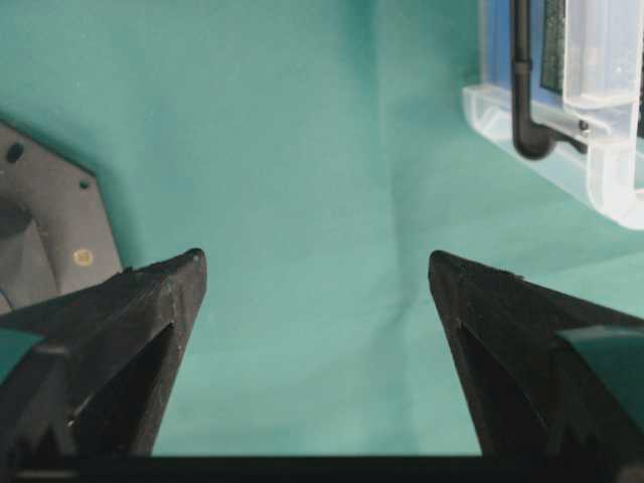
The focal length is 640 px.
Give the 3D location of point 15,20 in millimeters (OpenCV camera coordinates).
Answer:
(-163, -120, 352)

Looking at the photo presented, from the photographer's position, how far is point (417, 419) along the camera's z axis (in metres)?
0.52

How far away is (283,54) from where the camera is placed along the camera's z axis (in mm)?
386

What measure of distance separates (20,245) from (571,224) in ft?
1.24

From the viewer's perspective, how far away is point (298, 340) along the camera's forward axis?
466 millimetres

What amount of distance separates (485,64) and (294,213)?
0.16 meters

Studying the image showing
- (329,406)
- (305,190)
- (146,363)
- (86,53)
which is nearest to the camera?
(146,363)

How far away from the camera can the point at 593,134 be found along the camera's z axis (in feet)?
0.88

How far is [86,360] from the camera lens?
0.328 ft

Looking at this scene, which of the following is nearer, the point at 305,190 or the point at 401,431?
the point at 305,190

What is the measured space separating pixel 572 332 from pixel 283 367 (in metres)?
0.39

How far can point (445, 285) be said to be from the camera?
0.15 metres

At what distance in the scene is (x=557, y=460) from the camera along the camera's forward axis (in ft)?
0.29

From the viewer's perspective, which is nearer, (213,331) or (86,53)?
(86,53)

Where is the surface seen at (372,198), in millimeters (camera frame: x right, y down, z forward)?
(42, -26, 434)

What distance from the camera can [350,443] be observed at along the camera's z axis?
51.4cm

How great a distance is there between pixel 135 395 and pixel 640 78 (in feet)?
0.78

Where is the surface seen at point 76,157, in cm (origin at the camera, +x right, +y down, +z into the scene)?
(-14.1, -4.8, 38.6)

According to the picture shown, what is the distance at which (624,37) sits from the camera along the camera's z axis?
0.24 metres

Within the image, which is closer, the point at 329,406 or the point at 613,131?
the point at 613,131

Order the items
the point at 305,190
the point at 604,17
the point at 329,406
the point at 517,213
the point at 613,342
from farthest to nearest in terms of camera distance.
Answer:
the point at 329,406, the point at 517,213, the point at 305,190, the point at 604,17, the point at 613,342

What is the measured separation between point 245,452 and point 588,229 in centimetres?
31.2

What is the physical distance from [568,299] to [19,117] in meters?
0.34
